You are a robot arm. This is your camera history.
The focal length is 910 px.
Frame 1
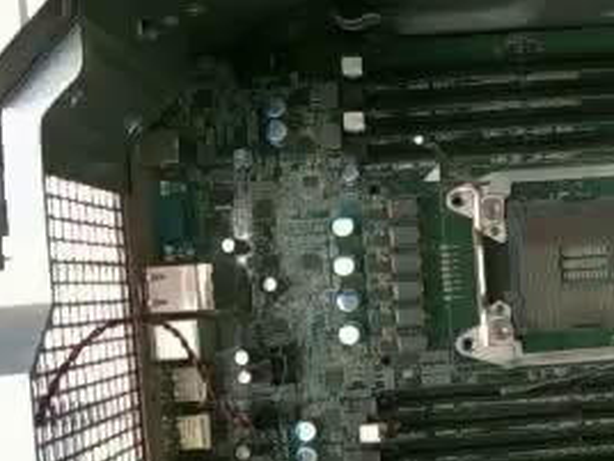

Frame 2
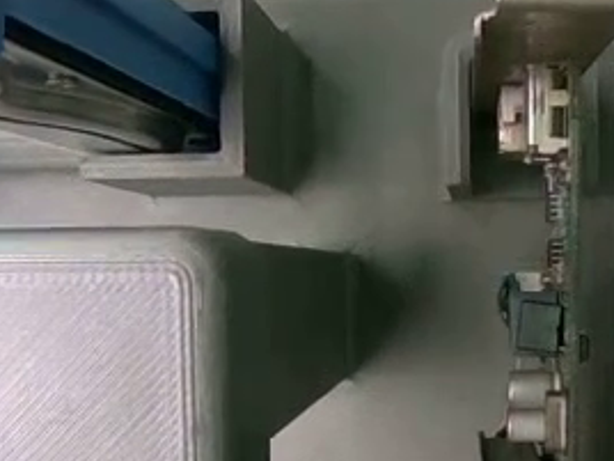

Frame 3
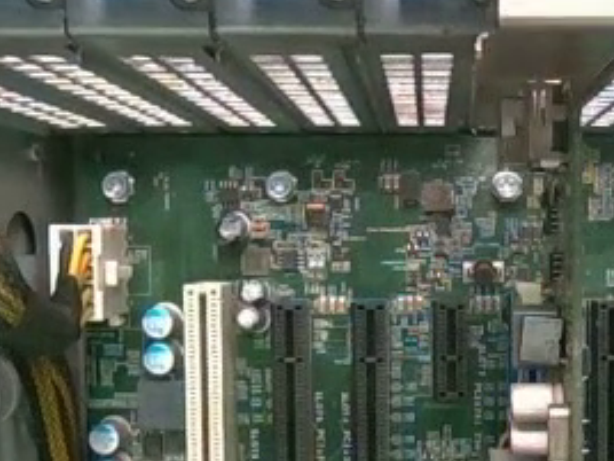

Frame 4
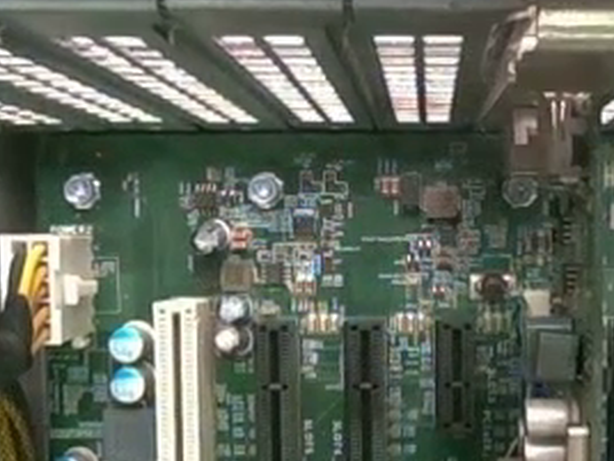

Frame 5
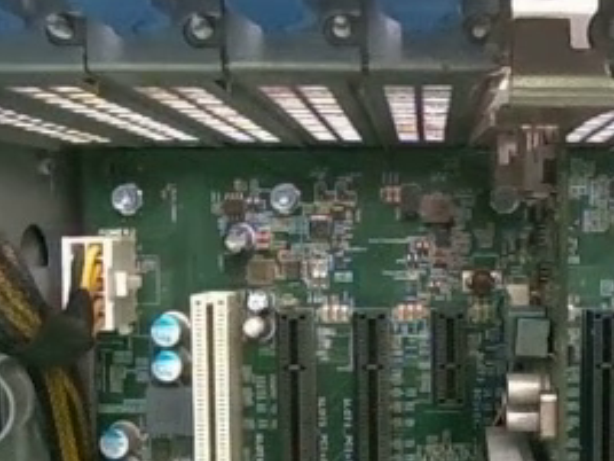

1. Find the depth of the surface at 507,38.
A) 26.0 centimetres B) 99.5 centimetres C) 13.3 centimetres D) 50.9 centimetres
C) 13.3 centimetres
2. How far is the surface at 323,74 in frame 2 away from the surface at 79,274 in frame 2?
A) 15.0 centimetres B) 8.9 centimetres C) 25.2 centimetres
A) 15.0 centimetres
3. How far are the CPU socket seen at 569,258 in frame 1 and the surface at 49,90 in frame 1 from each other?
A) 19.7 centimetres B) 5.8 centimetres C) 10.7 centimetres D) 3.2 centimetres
A) 19.7 centimetres
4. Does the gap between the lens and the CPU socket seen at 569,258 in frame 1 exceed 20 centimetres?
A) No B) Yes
B) Yes
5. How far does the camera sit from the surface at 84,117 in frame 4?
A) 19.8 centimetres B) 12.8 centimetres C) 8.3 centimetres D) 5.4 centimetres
A) 19.8 centimetres
